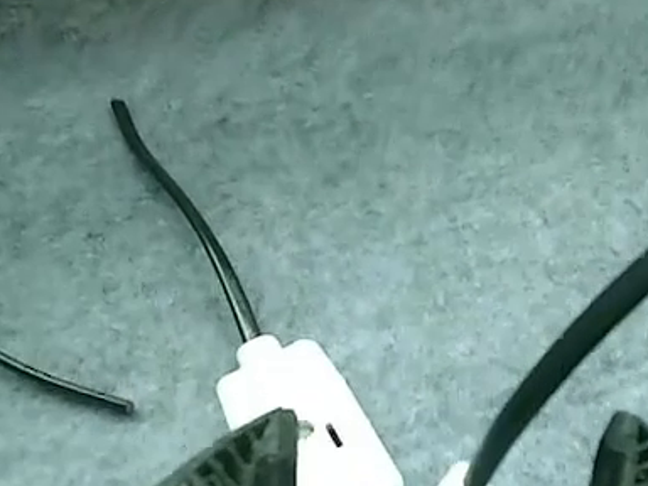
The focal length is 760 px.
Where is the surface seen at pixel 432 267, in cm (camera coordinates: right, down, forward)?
(3.2, 0.7, 22.3)

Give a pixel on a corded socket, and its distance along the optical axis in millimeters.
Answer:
(316, 454), 169 millimeters

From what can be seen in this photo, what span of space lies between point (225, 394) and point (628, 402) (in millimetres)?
102

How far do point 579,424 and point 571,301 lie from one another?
0.038 m

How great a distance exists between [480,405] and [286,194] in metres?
0.095

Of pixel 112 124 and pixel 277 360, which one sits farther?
pixel 112 124

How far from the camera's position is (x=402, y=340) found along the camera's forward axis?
0.208 metres

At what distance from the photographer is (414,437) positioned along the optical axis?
19.0 centimetres

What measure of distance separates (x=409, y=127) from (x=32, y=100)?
0.139 m

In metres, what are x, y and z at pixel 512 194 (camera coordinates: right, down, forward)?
(0.059, -0.015, 0.238)

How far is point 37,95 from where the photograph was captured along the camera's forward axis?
291mm

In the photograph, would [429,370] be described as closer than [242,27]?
Yes

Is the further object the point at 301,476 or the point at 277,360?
the point at 277,360

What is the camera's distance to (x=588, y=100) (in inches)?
10.30

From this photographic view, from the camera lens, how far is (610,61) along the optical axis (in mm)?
274

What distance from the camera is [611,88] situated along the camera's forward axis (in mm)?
264

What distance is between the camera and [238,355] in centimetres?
19.5

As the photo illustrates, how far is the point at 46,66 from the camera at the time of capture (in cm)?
30.2
